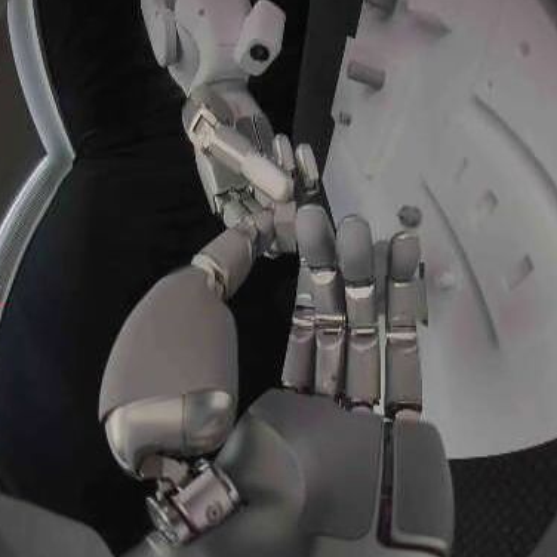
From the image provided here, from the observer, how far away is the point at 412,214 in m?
0.139

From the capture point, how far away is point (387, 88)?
0.466 feet

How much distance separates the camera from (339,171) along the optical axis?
29.1 cm

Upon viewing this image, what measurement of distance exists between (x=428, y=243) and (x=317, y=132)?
1.131ft

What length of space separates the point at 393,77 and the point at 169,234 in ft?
2.936

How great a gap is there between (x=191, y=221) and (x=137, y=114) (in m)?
0.832

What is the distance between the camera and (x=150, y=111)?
962 millimetres

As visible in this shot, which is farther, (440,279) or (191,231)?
(191,231)

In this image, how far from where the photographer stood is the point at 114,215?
0.830 m

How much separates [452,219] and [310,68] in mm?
476

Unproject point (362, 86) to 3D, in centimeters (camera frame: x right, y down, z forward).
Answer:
(9.6, -17.4, 17.9)

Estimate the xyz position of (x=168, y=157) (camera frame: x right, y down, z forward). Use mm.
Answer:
(-649, -569, 1006)

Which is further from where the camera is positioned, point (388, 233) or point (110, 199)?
point (110, 199)

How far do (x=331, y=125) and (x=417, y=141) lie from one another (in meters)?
0.231

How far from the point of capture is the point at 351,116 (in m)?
0.214

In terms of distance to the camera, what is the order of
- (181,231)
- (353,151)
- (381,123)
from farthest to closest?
(181,231)
(353,151)
(381,123)

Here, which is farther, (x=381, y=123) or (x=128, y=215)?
(x=128, y=215)

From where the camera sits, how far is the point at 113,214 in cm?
83.4

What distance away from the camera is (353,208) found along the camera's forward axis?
0.853 feet

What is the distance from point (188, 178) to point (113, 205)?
45.6 cm

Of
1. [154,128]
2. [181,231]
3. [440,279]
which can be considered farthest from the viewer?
[154,128]

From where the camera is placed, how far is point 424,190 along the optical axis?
0.434ft

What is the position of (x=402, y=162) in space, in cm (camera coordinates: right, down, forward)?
(11.3, -8.5, 15.3)
